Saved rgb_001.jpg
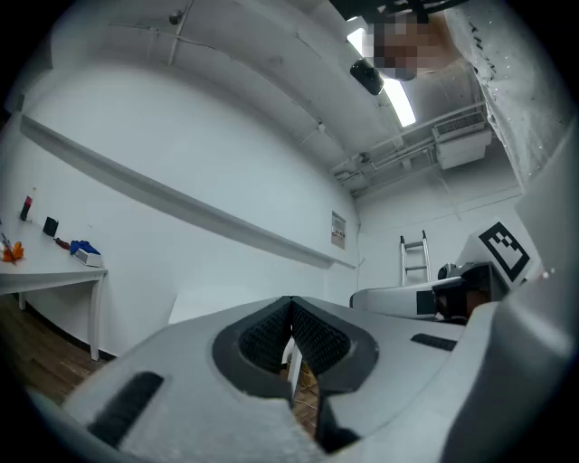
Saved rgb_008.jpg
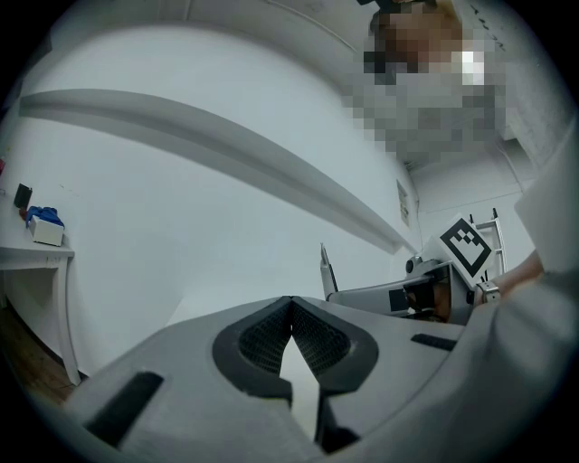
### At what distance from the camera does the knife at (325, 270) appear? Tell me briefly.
16 cm.

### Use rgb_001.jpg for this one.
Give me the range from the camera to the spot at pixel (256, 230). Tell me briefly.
Looks like 137 cm.

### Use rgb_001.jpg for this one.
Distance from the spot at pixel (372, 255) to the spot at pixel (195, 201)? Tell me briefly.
260 cm or so.

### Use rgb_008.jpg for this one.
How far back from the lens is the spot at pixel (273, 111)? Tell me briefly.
The camera is 58 cm from the spot at pixel (273, 111).

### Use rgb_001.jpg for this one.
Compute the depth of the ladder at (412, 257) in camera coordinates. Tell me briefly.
Maybe 165 cm.

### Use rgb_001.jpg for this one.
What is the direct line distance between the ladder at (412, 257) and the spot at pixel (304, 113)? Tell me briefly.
About 268 cm.

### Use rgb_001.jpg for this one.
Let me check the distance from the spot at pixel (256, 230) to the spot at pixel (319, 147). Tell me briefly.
179 cm or so.

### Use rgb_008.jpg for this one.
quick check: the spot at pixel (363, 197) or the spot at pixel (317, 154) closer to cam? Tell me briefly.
The spot at pixel (317, 154) is in front.

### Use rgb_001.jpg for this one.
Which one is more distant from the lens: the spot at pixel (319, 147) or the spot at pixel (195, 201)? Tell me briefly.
The spot at pixel (319, 147) sits farther back.

